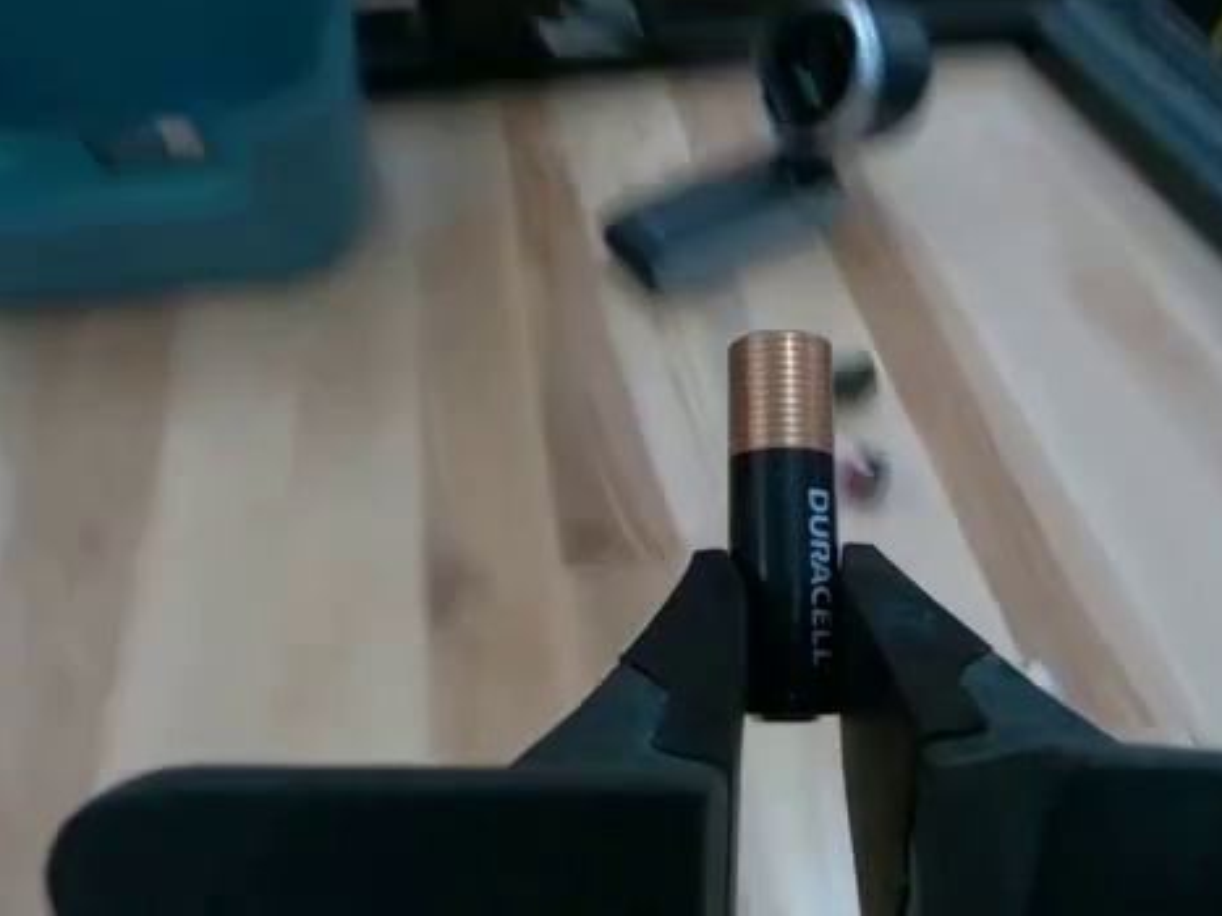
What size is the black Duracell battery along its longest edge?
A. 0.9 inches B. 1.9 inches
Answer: B
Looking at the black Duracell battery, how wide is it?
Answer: 0.5 inches
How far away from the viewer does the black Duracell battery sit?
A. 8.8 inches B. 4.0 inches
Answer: B
